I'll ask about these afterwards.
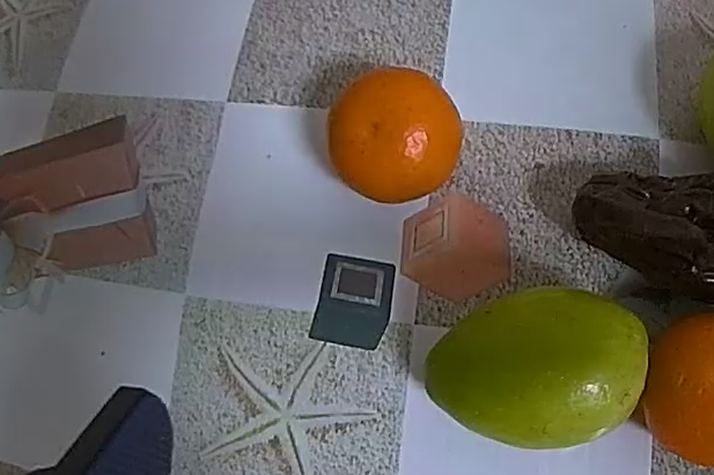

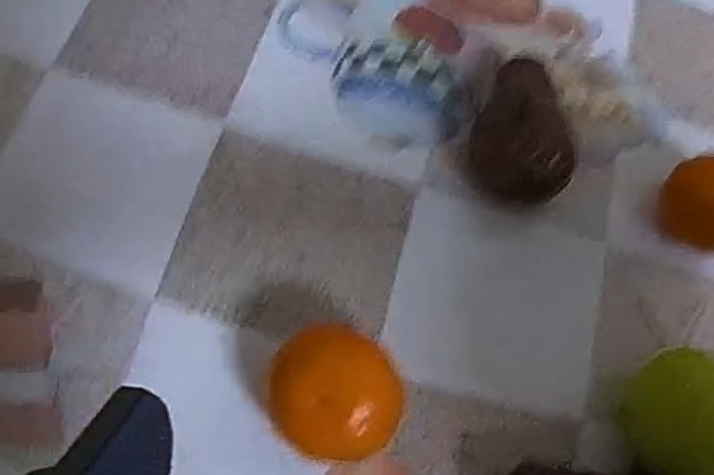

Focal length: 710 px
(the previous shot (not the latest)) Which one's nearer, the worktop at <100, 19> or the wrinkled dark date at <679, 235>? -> The wrinkled dark date.
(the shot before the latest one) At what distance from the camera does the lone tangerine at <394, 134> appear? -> 17.8 cm.
